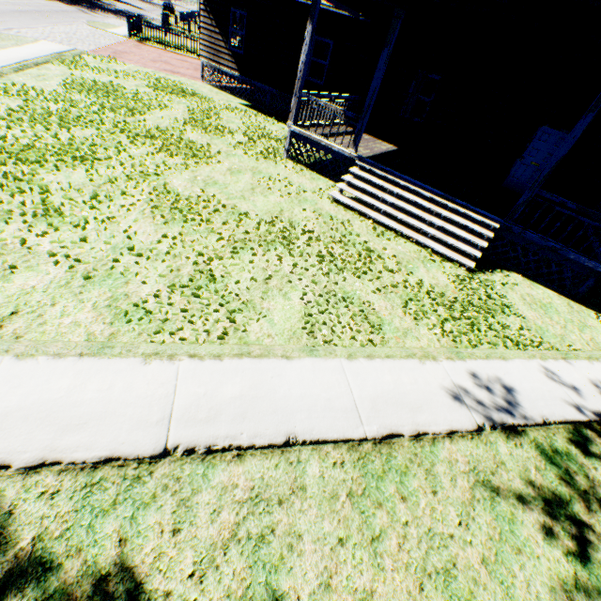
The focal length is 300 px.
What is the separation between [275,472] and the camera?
10.2 feet

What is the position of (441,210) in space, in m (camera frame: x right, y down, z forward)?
(4.00, -2.54, 8.51)

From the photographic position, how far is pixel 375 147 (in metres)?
11.4

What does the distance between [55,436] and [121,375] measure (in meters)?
0.78

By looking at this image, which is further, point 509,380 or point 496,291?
point 496,291

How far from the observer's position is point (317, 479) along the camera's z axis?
3.15 m

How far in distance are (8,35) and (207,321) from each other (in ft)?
65.4

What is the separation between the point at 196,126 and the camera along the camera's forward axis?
11086 millimetres

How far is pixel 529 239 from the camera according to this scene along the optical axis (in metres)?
8.11

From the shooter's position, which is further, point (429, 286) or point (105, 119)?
point (105, 119)

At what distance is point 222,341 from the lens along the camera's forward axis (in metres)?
4.28

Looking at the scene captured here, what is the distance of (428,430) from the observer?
3.92 m

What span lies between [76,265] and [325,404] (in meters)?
4.31

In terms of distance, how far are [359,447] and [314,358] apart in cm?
130

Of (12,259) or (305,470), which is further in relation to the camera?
(12,259)

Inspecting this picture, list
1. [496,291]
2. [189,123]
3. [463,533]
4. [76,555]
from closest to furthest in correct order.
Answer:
[76,555], [463,533], [496,291], [189,123]

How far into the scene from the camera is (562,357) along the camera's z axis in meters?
5.87

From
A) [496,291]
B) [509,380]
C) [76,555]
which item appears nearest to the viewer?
[76,555]

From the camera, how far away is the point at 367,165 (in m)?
9.32

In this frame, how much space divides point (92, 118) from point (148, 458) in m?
10.7

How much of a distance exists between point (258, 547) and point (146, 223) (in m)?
5.62

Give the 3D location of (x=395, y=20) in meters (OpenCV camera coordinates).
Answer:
(2.40, -7.07, 7.58)

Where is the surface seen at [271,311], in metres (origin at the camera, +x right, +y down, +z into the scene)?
(-0.47, 0.18, 4.97)
